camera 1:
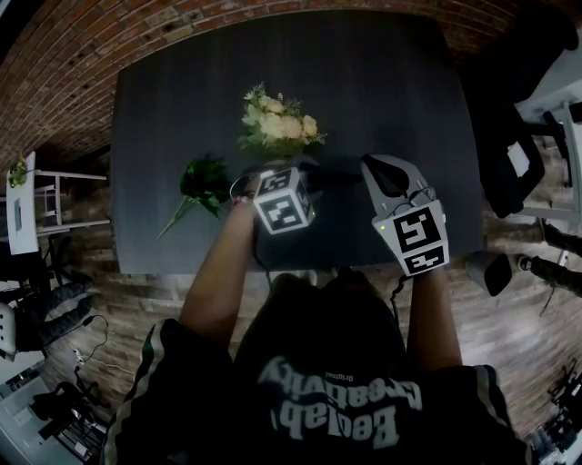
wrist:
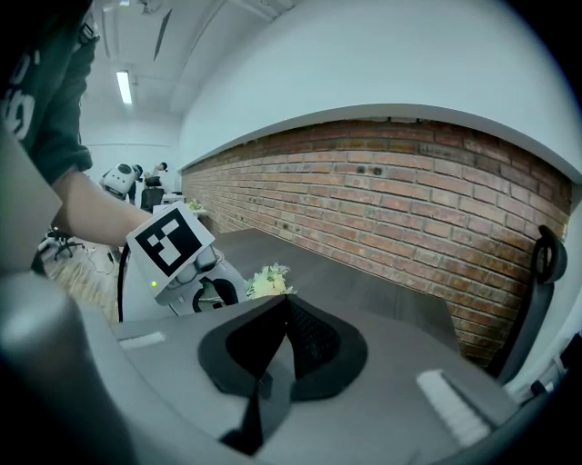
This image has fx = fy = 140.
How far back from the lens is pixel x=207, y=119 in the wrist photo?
I'd say 126.3 cm.

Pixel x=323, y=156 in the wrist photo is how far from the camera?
That's 63.4 cm.

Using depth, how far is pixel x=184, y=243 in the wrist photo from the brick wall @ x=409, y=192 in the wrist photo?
Approximately 66.5 cm.

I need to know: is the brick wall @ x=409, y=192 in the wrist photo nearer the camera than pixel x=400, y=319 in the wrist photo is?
No

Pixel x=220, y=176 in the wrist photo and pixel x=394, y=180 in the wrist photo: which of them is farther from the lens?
I think pixel x=220, y=176 in the wrist photo.

